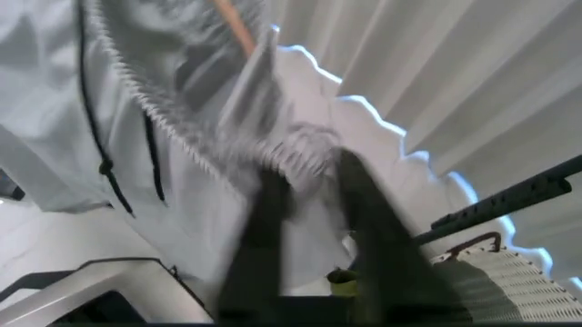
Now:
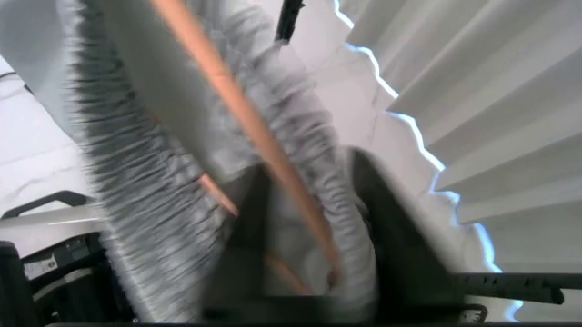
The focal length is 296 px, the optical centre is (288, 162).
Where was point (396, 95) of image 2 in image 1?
[340, 80]
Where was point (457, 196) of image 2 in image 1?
[426, 153]
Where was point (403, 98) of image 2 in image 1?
[347, 81]
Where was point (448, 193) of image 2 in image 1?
[418, 154]
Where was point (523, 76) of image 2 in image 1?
[446, 25]
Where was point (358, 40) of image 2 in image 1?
[288, 38]
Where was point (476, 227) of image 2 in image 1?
[452, 176]
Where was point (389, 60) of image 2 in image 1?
[323, 50]
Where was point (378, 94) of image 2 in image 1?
[324, 84]
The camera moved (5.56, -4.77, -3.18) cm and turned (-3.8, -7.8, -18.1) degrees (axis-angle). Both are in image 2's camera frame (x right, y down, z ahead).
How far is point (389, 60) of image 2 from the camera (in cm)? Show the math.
Same point in image 1: (323, 50)
Lens distortion: small
Corrected for the turn = (323, 50) rotated by (3.8, 7.8, 18.1) degrees = (404, 47)
Parallax in x = 404 - 389 = 15 px
Pixels from centre = 404 - 288 = 116 px
Depth = (focal length * move right - pixels from centre * move ahead) / parallax = (296 * 5.56 - 116 * (-3.18)) / 15 = (1645.76 - (-368.88)) / 15 = 2014.64 / 15 = 134.3 cm
